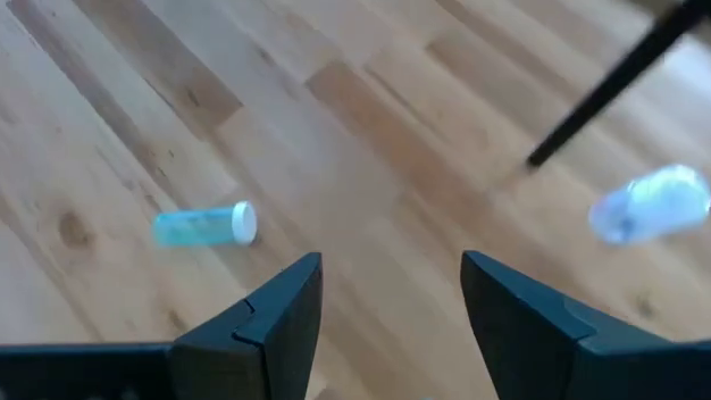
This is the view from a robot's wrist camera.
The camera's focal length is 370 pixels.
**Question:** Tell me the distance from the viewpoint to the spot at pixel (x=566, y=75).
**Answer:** Somewhere near 28.3 centimetres.

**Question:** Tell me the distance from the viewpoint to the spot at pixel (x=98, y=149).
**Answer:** Somewhere near 28.7 centimetres.

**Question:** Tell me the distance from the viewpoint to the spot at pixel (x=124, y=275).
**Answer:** Somewhere near 25.7 centimetres.

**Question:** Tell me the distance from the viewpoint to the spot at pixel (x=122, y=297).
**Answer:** Somewhere near 25.3 centimetres.

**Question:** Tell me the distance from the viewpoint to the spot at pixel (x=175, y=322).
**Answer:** Somewhere near 24.6 centimetres.

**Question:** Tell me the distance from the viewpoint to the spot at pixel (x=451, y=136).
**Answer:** Somewhere near 27.4 centimetres.

